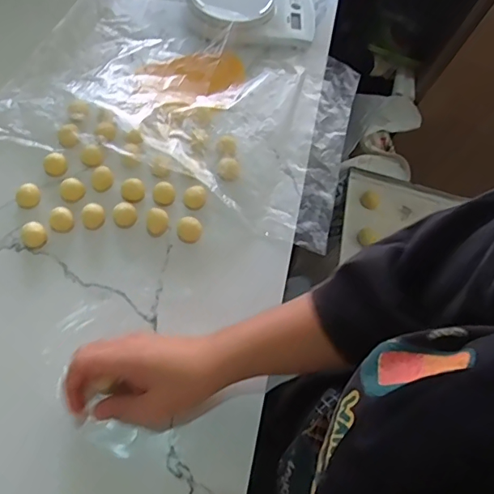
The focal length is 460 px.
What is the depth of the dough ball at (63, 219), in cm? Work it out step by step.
Edges: (61, 206), (61, 232)
True span ≈ 2.8 cm
Span in the image = 232 - 206 = 26 px
Depth = focal length * true span / span in the image = 460 * 2.8 / 26 = 49.5 cm
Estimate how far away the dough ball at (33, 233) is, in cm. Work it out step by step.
Edges: (33, 221), (33, 249)
True span ≈ 2.9 cm
Span in the image = 249 - 221 = 28 px
Depth = focal length * true span / span in the image = 460 * 2.9 / 28 = 47.6 cm
